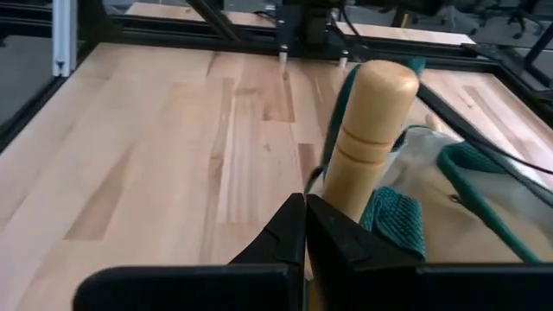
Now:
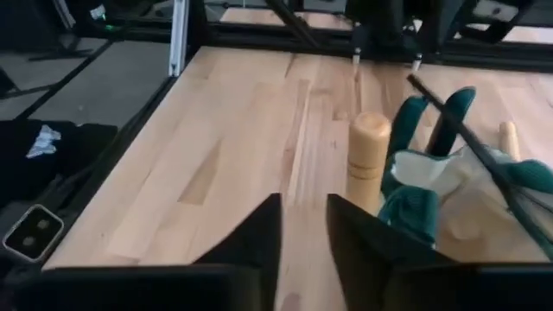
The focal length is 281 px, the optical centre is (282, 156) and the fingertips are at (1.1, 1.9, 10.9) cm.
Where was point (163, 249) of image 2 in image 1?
[38, 309]
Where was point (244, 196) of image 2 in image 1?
[163, 217]
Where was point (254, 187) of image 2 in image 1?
[175, 204]
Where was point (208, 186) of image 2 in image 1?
[112, 211]
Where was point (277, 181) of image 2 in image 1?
[204, 195]
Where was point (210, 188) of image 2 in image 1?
[114, 214]
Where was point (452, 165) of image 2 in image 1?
[399, 155]
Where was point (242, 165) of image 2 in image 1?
[158, 179]
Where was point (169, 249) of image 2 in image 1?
[47, 308]
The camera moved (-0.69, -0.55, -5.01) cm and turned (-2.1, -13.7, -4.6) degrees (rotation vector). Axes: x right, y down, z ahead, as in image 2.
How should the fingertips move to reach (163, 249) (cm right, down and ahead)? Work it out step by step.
Same point in image 1: (38, 309)
Lens distortion: small
With the camera's turn undone = (38, 309) rotated by (2.1, 13.7, 4.6) degrees = (131, 260)
Shift in x = 131 - 163 = -32 px
Pixels from centre = 131 - 282 = -151 px
Depth = (focal length * move right - pixels from centre * move ahead) / shift = (281 * (-0.69) - (-151) * (-5.01)) / (-32) = (-193.89 - 756.51) / (-32) = -950.4 / (-32) = 29.7 cm
Right of the camera = (x - centre x) * depth / focal length = (163 - 282) * 29.7 / 281 = -12.6 cm
Down from the camera = (y - centre y) * depth / focal length = (249 - 156) * 29.7 / 281 = 9.8 cm
Offset = (right, down, depth) - fingertips = (-12.6, 9.8, 29.7) - (1.1, 1.9, 10.9) = (-13.7, 7.9, 18.8) cm
Between the fingers? no
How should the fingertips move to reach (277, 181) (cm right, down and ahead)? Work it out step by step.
Same point in image 1: (204, 195)
Lens distortion: small
With the camera's turn undone = (204, 195) rotated by (2.1, 13.7, 4.6) degrees = (271, 180)
Shift in x = 271 - 277 = -6 px, too small to triangulate
Estimated depth ~ 34.3 cm
Right of the camera = (x - centre x) * depth / focal length = (277 - 282) * 34.3 / 281 = -0.6 cm
Down from the camera = (y - centre y) * depth / focal length = (181 - 156) * 34.3 / 281 = 3.1 cm
Offset = (right, down, depth) - fingertips = (-0.6, 3.1, 34.3) - (1.1, 1.9, 10.9) = (-1.7, 1.2, 23.4) cm
Between the fingers? no
